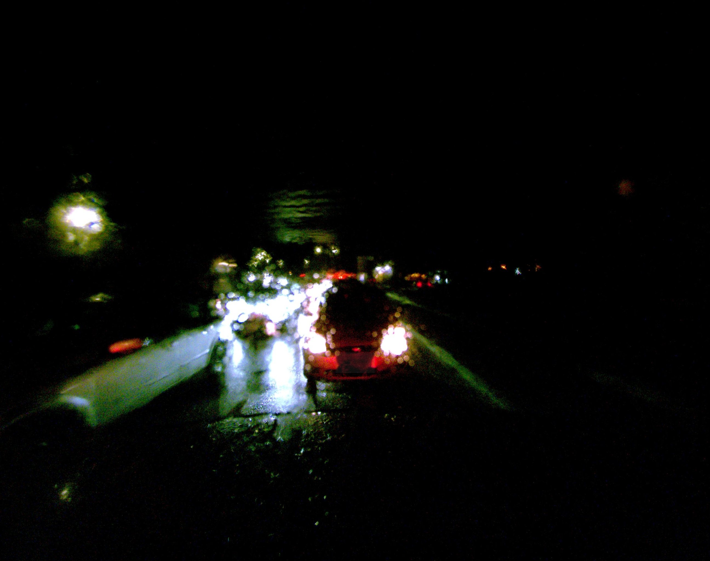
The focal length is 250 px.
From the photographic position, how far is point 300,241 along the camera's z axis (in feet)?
71.4

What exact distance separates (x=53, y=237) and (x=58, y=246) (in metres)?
0.37

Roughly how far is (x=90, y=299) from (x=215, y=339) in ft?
39.1

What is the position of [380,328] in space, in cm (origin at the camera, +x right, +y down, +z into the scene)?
(40, 75, 421)

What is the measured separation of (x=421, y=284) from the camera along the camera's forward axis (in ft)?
101

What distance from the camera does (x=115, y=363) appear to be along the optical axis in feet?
7.84

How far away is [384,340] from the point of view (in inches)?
145

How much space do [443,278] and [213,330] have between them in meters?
60.7

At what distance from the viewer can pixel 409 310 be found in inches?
465

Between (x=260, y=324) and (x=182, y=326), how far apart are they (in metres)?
4.10

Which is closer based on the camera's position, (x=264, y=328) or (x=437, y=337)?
(x=437, y=337)

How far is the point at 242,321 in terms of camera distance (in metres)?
8.06

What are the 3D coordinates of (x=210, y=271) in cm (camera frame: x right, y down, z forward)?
(-1229, -96, 2103)

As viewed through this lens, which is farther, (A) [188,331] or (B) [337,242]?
(B) [337,242]

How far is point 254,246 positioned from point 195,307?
21.2 meters

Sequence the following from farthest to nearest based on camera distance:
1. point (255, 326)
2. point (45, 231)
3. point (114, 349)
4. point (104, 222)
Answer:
point (104, 222) > point (45, 231) > point (255, 326) > point (114, 349)

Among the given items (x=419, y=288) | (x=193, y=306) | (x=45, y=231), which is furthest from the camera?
(x=419, y=288)

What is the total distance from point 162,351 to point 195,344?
674 millimetres

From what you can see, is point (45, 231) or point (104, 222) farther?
point (104, 222)

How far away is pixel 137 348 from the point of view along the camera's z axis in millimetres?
2555

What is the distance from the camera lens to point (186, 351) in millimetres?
3541

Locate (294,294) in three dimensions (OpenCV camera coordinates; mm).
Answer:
(-2794, 527, 11327)

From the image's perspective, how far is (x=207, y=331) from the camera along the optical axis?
4.15 meters
